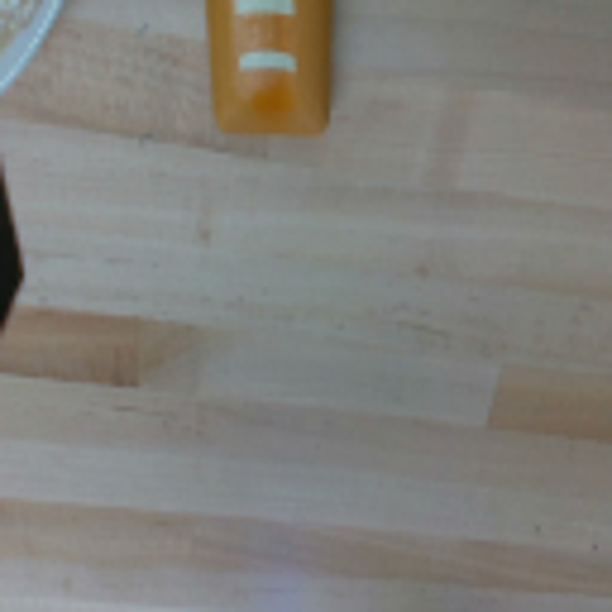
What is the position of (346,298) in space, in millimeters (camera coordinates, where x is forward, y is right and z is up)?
(300, 20, 2)

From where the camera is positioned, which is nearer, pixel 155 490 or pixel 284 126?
pixel 284 126

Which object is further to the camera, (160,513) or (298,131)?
(160,513)

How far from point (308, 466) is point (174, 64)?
0.599 ft

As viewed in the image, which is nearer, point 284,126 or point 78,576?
point 284,126

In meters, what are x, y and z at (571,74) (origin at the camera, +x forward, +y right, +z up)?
(0.254, 0.112, 0.073)

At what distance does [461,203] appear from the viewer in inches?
10.97

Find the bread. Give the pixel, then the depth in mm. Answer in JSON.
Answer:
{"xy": [270, 59], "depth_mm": 228}

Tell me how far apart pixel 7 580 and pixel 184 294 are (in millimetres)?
203

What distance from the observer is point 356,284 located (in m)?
0.297

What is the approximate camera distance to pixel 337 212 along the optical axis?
0.281 meters

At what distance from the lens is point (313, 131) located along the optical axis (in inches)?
9.64

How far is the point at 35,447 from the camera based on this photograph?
0.334m

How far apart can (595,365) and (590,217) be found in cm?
6.9

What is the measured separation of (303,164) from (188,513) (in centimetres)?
18.1

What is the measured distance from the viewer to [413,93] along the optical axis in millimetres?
257

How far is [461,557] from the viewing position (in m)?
0.375

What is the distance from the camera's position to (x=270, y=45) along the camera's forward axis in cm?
22.6
